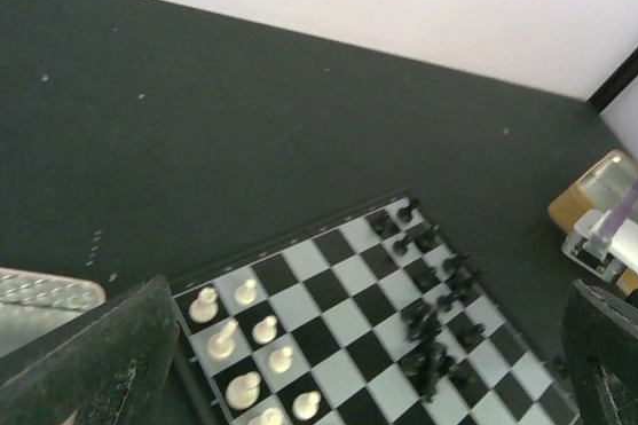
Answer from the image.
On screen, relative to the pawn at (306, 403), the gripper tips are higher.
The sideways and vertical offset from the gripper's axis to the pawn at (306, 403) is 2 in to the left and 8 in down.
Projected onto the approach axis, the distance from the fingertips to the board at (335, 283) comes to 9 in.
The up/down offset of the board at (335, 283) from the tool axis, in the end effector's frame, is 8 in down.
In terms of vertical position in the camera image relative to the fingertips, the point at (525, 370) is further down.
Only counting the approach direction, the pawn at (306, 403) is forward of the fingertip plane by 5 in.
